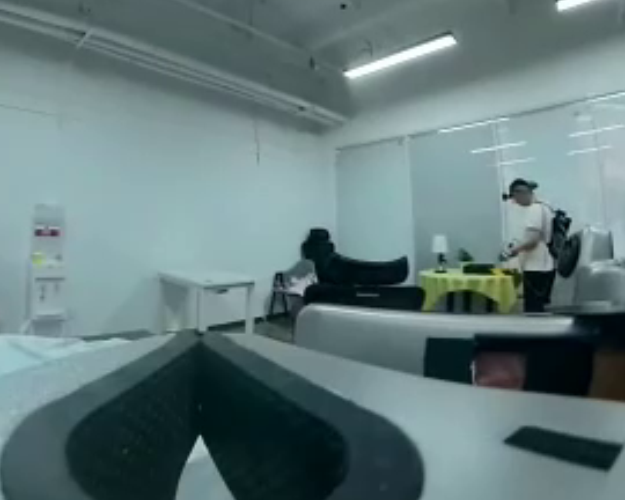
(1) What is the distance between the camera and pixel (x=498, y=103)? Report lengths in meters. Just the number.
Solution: 3.864
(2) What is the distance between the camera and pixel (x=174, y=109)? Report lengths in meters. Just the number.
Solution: 3.259
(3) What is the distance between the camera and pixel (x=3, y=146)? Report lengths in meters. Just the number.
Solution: 1.966
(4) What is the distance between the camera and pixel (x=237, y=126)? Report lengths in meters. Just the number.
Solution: 3.978
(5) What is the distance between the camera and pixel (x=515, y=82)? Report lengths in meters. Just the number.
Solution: 3.719
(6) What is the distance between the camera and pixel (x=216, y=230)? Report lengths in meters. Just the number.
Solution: 3.785
